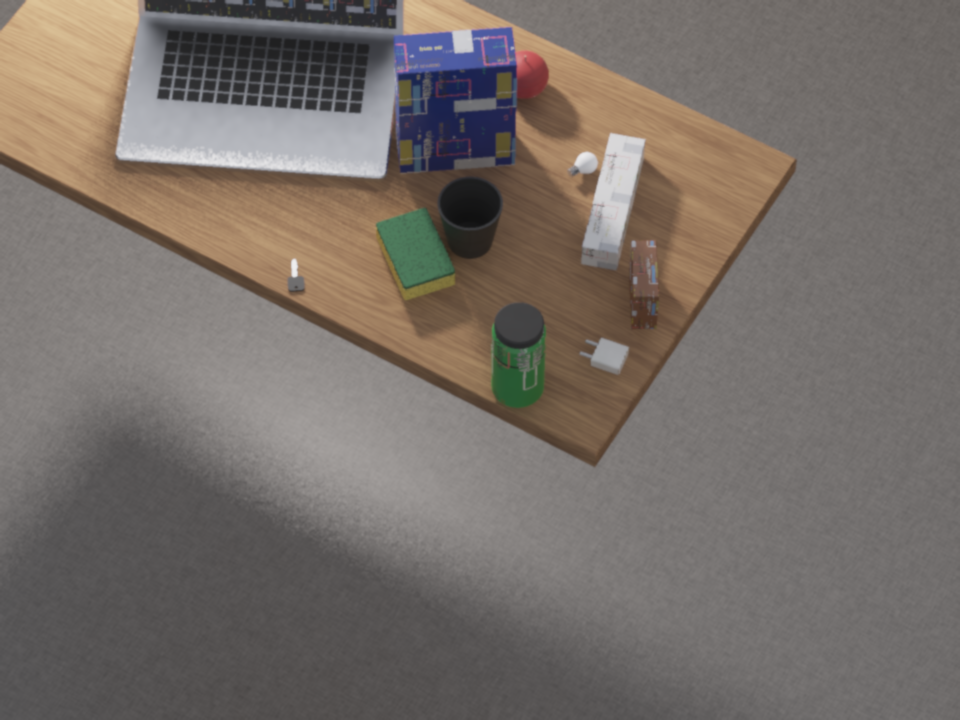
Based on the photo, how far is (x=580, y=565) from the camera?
5.326 metres

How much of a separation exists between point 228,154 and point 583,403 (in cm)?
57.4

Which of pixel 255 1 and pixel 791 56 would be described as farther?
pixel 791 56

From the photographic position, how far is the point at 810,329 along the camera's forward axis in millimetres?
5553

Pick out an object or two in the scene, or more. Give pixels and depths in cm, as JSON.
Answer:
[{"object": "box", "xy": [455, 99], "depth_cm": 443.8}]

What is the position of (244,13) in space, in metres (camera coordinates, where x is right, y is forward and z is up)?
(-0.305, 4.661, 0.449)

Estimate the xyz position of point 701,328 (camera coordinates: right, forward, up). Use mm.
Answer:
(342, 5553, 49)

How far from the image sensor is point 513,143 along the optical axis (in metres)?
4.528

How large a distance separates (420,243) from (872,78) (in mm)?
1555

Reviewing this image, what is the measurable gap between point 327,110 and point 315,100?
2.2cm

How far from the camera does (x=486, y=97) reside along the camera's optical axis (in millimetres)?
4441

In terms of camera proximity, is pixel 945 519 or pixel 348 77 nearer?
pixel 348 77

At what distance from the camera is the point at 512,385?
170.25 inches

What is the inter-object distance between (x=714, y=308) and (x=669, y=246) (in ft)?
3.544

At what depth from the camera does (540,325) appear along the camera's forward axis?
4263 millimetres

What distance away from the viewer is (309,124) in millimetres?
4586

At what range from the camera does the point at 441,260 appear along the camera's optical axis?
445.2 centimetres

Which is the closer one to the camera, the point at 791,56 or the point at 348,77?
the point at 348,77
